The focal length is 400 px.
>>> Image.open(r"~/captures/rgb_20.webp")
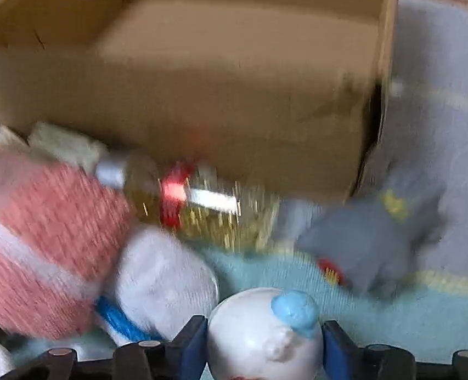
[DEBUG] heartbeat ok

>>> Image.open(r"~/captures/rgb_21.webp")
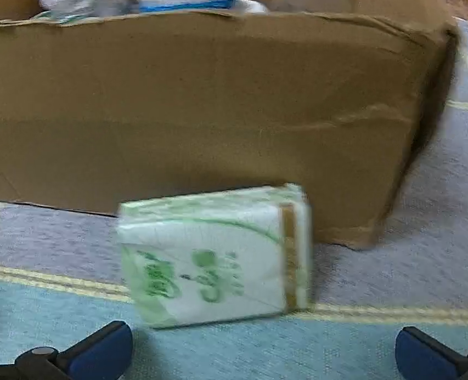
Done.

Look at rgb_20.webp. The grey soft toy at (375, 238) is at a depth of 18.3 centimetres.
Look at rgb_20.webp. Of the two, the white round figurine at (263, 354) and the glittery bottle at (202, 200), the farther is the glittery bottle.
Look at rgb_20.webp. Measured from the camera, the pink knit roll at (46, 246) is 17.2 centimetres away.
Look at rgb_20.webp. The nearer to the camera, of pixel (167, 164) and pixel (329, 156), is pixel (329, 156).
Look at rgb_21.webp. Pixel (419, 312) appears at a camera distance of 14.8 centimetres.
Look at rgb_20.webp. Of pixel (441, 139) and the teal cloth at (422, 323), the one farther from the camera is pixel (441, 139).
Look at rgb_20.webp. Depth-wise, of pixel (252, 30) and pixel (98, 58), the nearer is pixel (98, 58).
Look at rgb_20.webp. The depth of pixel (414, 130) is 26.4 centimetres.
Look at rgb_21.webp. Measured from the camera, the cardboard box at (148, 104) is 12.3 centimetres away.
